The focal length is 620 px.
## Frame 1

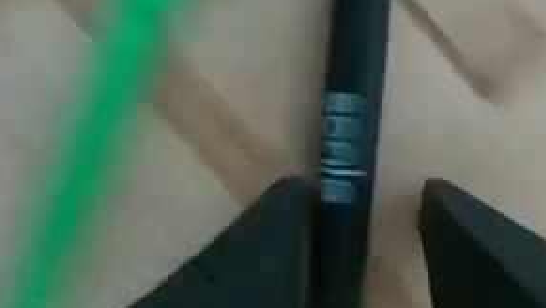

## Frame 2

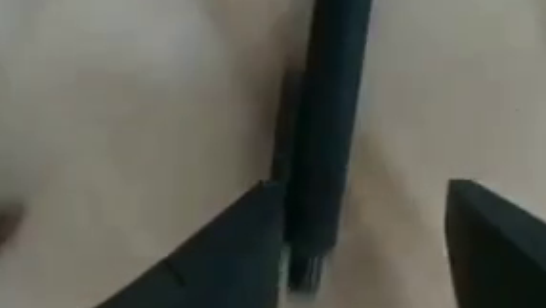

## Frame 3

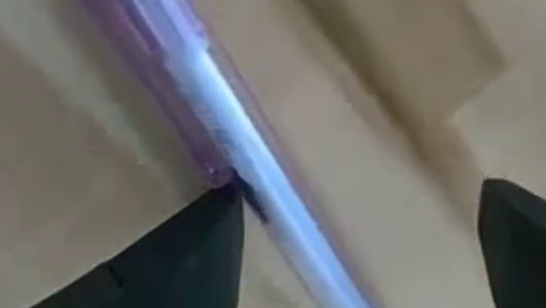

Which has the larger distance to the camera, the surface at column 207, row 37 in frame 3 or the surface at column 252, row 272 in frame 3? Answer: the surface at column 252, row 272 in frame 3
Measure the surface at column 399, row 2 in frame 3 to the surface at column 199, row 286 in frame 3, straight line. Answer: 0.060m
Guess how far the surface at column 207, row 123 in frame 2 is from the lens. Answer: 0.121m
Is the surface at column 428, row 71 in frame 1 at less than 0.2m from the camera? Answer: yes
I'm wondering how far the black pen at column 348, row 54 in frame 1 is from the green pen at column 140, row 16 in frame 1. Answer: 0.031m
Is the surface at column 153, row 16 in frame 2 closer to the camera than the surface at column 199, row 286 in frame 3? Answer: no
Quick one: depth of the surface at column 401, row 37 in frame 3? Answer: 0.109m
